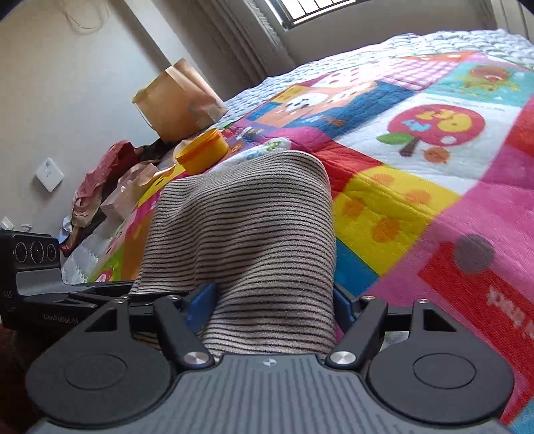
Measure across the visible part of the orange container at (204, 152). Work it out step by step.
Physical span: about 11.2 cm
Opposite edges: (183, 167), (223, 137)
Apparent span = sqrt((223 - 183)^2 + (167 - 137)^2) = 50 px
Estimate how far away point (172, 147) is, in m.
1.131
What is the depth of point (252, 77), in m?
2.018
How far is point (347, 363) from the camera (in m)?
0.056
